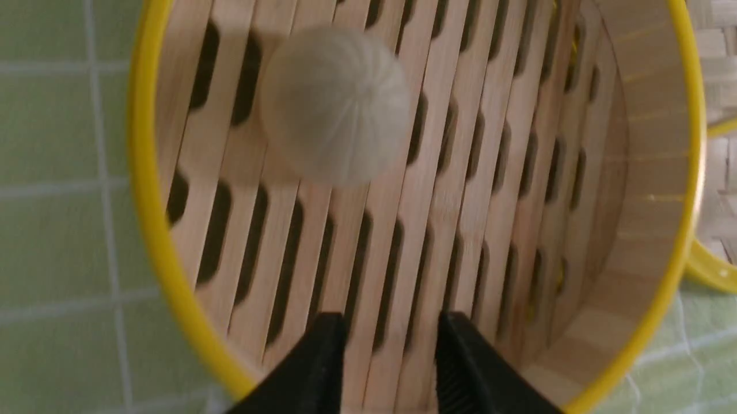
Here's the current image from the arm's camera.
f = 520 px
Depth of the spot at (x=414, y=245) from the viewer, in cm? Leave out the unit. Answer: 21.5
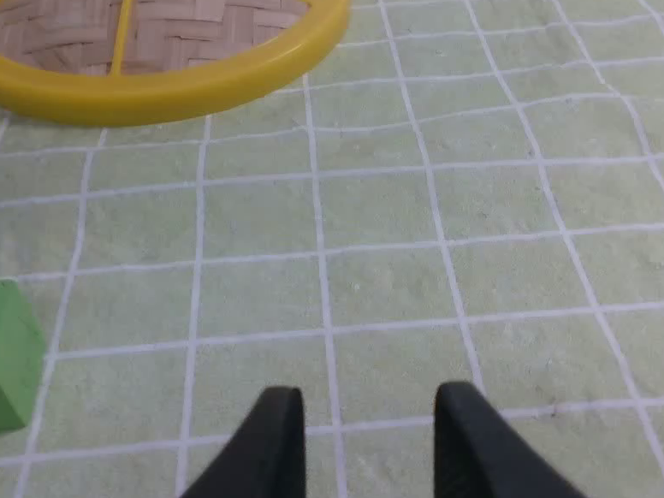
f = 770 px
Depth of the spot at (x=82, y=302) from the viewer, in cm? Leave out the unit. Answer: 28.8
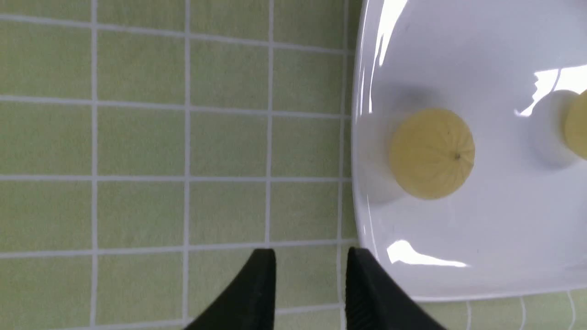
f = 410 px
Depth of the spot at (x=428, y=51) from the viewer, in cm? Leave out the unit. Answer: 27.3
